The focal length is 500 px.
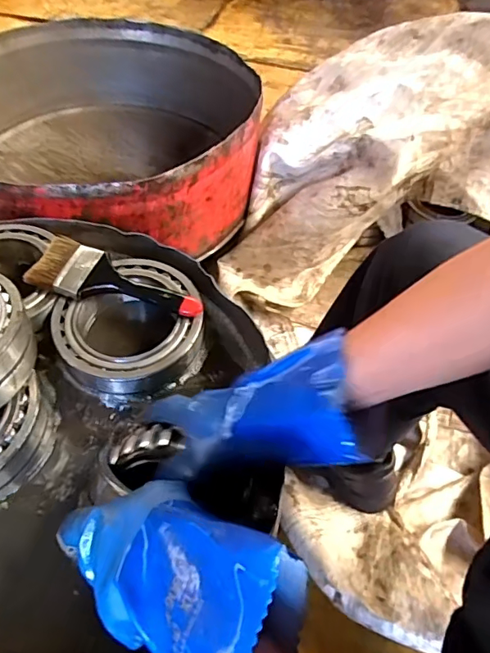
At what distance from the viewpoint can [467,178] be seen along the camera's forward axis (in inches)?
37.50

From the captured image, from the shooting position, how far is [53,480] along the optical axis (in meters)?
0.475

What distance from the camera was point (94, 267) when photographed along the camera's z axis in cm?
55.6

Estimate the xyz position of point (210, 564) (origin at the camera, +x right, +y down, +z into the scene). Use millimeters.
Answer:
(-21, 145, 307)

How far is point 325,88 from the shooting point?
92.9cm

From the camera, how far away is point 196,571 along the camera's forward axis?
1.027 feet

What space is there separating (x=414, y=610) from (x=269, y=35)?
6.396ft

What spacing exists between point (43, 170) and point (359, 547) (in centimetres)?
88.5

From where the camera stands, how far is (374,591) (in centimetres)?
68.8

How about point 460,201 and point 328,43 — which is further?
point 328,43

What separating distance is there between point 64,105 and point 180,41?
294mm

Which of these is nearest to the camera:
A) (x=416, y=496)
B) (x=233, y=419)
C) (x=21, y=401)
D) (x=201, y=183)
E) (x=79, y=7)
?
(x=233, y=419)

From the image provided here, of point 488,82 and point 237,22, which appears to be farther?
point 237,22

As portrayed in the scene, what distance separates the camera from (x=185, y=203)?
0.735m

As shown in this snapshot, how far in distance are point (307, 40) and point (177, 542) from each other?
203.8cm

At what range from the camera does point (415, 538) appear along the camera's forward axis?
2.444 ft

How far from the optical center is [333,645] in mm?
699

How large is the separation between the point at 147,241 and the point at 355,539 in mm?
526

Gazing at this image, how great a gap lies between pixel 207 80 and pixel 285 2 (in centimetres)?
147.3

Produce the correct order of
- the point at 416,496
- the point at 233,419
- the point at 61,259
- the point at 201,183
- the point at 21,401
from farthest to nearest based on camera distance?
the point at 416,496 > the point at 201,183 > the point at 61,259 > the point at 21,401 > the point at 233,419

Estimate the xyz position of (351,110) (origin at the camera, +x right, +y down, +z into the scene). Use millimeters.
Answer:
(179, -369, 853)

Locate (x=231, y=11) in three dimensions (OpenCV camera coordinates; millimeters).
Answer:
(-59, -1331, 2069)

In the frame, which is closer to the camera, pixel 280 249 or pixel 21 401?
pixel 21 401
